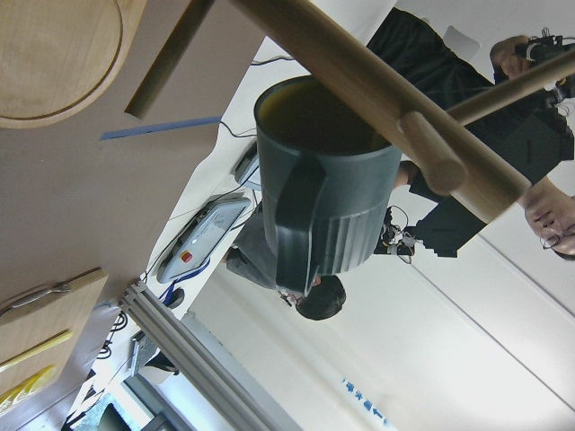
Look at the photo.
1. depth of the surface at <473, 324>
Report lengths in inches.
97.6
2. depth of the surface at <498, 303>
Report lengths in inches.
93.6
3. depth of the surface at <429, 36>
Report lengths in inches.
52.6
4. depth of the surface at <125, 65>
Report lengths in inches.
14.4
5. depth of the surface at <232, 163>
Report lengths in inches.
39.8
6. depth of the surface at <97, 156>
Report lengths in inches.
16.9
